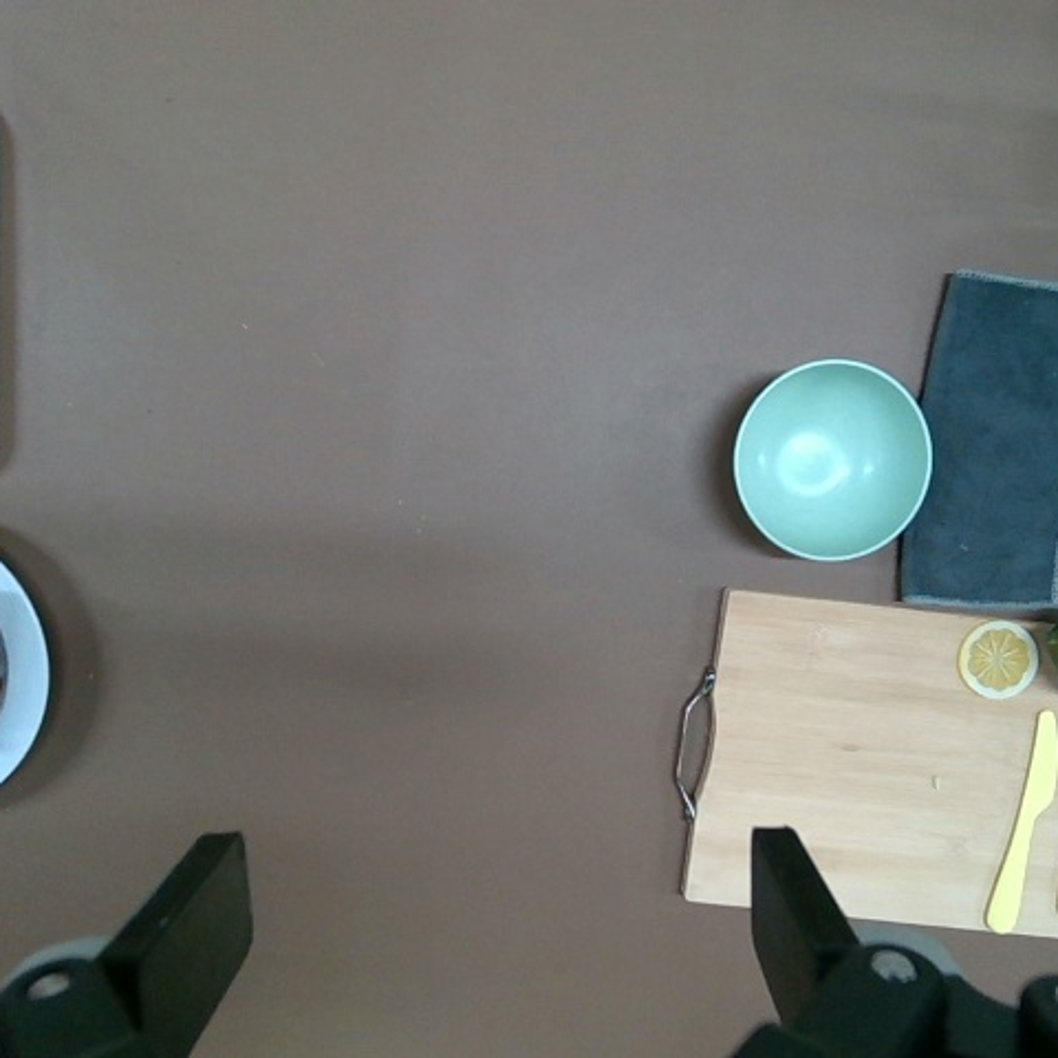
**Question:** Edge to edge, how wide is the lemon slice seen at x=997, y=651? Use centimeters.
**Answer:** 5.7 centimeters

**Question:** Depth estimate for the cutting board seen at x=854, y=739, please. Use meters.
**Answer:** 0.622 meters

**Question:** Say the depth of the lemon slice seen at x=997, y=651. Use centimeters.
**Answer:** 61.7 centimeters

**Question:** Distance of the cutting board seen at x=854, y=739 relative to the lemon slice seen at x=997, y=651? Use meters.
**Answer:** 0.122 meters

